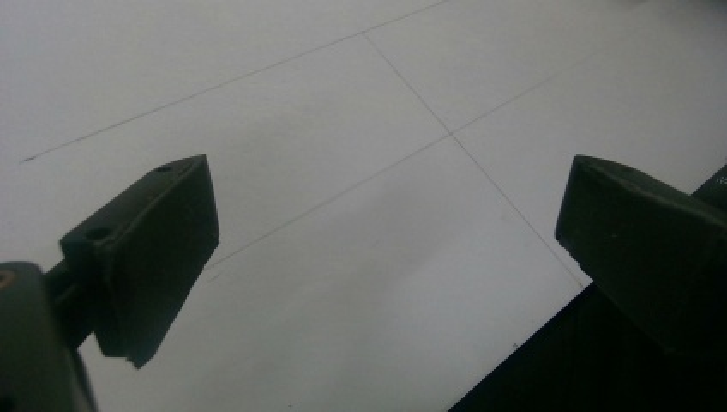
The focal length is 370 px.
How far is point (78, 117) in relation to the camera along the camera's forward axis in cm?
18.9

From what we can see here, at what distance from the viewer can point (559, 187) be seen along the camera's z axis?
213 millimetres

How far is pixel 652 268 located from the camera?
2.65 inches

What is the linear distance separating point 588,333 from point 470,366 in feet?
0.208

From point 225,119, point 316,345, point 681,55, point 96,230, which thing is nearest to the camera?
point 96,230

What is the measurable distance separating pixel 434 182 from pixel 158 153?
0.471 ft

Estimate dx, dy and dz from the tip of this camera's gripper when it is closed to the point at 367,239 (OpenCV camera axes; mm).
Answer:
(-3, 21, 76)

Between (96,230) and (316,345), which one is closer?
(96,230)

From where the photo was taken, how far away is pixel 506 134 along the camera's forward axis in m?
0.224

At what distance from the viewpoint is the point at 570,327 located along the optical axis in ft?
0.585

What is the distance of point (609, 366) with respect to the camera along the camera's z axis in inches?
6.80

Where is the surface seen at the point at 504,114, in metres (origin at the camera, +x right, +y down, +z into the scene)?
(0.088, -0.057, 0.230)

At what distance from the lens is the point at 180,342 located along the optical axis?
0.153 m

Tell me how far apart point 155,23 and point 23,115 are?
88mm

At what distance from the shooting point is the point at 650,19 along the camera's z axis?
0.292 meters

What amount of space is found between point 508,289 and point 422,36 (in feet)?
0.564

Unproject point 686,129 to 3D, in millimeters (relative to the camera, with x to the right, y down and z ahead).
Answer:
(216, -51, 247)

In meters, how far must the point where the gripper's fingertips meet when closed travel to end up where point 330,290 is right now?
0.079

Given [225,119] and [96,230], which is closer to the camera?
[96,230]

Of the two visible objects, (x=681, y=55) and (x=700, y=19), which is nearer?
(x=681, y=55)

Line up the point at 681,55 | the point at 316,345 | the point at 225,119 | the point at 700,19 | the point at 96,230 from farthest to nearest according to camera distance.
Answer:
the point at 700,19
the point at 681,55
the point at 225,119
the point at 316,345
the point at 96,230

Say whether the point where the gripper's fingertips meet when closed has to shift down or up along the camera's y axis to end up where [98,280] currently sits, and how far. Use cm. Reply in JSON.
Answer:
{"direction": "down", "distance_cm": 1.6}

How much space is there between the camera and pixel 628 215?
72mm

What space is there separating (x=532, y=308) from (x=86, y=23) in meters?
0.292

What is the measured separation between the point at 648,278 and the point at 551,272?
131 millimetres

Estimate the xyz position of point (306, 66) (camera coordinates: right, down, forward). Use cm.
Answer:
(-3.5, -8.5, 22.5)

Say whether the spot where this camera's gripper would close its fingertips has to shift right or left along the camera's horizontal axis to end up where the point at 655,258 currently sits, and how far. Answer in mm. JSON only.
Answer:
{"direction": "right", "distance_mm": 48}
